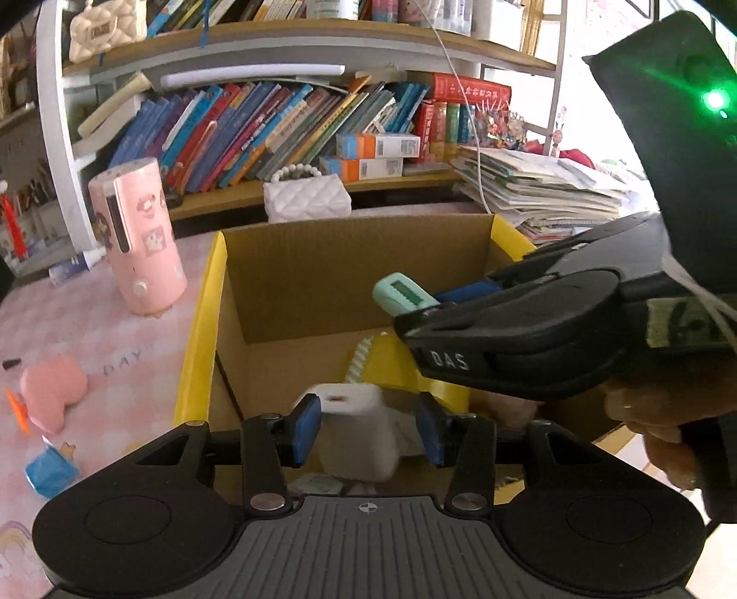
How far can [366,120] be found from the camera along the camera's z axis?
56.6cm

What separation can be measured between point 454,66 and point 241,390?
923 mm

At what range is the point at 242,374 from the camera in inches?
10.20

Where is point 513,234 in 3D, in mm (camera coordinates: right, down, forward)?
(121, -71, 267)

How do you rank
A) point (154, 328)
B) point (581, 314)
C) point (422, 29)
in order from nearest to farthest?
point (581, 314), point (154, 328), point (422, 29)

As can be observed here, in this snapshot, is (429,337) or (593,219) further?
(593,219)

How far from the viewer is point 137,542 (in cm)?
4.1

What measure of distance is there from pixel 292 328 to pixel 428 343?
0.690 ft

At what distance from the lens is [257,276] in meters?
0.27

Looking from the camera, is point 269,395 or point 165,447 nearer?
point 165,447

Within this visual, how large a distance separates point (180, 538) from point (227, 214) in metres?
0.57

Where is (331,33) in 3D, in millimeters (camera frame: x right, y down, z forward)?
(-64, -476, 426)

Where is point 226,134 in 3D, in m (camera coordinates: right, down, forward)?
(-0.246, -0.315, 0.491)

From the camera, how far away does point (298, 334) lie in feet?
1.04

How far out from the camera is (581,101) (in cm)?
90.5

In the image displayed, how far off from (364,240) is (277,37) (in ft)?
1.54

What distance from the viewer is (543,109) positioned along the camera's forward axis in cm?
68.1

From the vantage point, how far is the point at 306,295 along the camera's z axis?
11.46 inches

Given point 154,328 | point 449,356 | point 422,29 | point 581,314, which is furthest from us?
point 422,29

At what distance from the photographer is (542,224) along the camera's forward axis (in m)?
0.50

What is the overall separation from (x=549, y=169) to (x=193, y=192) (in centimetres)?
61.2

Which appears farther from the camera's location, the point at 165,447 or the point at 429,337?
the point at 429,337

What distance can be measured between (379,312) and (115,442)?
27.0 cm
